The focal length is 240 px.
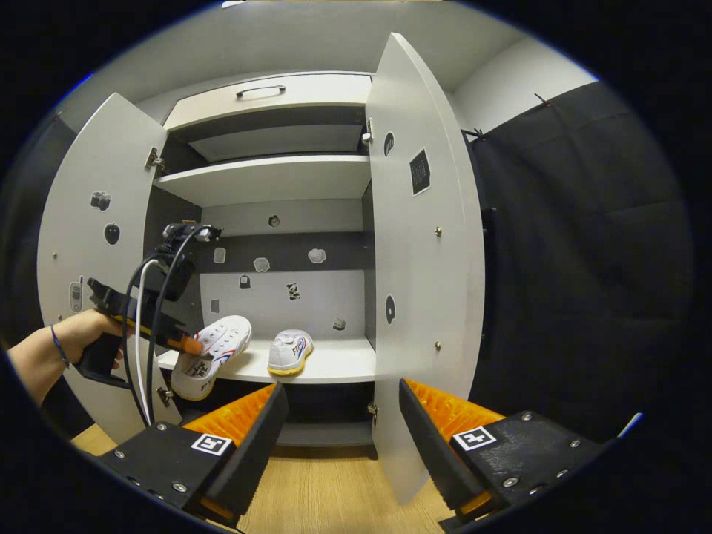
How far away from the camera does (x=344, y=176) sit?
50.8 cm

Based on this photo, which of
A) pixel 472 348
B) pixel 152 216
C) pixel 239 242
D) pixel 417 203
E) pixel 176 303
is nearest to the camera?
pixel 472 348

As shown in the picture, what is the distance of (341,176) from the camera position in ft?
1.649

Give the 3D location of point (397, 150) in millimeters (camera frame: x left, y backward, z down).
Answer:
(-54, -260, -164)

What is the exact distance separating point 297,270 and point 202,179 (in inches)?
15.04

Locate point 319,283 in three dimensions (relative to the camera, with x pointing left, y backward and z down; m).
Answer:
(0.105, -0.668, 0.054)

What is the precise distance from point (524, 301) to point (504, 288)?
114mm

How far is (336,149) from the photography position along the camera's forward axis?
64.6 cm

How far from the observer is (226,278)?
62.3 cm

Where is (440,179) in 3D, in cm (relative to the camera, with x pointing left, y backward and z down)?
(-6.8, -16.7, -7.8)

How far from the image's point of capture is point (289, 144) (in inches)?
23.22

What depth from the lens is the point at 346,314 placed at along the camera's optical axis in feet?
2.232

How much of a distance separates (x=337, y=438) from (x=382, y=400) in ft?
0.683

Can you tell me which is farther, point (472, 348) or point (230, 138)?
point (230, 138)

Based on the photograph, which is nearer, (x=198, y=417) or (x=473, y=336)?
(x=473, y=336)

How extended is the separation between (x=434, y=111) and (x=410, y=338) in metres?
0.249

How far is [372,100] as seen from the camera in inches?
13.56

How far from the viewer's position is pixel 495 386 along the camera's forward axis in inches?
31.45

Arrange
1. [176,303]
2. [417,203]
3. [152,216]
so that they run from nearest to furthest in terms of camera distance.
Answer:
[417,203], [152,216], [176,303]

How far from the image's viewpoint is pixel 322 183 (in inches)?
21.34

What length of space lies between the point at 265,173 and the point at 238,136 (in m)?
0.214

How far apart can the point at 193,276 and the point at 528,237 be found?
1.223 m

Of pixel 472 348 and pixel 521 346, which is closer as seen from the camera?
pixel 472 348
